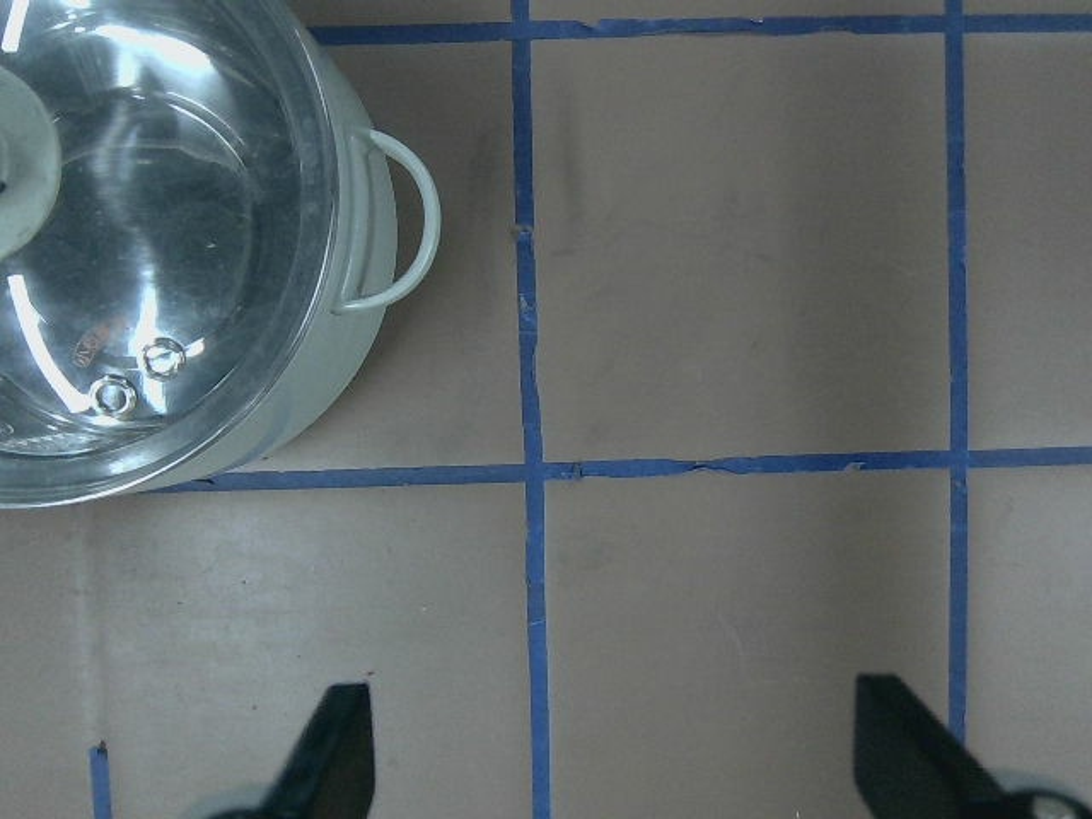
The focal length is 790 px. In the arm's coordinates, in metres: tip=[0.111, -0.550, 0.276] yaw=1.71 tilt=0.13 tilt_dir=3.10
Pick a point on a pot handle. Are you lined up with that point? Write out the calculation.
Pot handle: pixel (396, 152)
Spot straight below the gripper: (562, 521)
Offset right in the image ~ -0.064 m
Offset up in the image ~ 0.159 m
Image right, in the arm's axes = (cos(yaw), sin(yaw)) = (cos(1.71), sin(1.71)) = (-0.139, 0.990)
Image up, in the arm's axes = (-sin(yaw), cos(yaw)) = (-0.990, -0.139)
Move = offset right * image right + offset up * image up = -0.064 * (-0.139, 0.990) + 0.159 * (-0.990, -0.139) = (-0.149, -0.085) m
Goal = tip + move = (0.111, -0.550) + (-0.149, -0.085) = (-0.038, -0.635) m
Length of the move = sqrt((-0.149)**2 + (-0.085)**2) = 0.172 m
Lined up (within 0.02 m)? 0.172 >= 0.02, so no
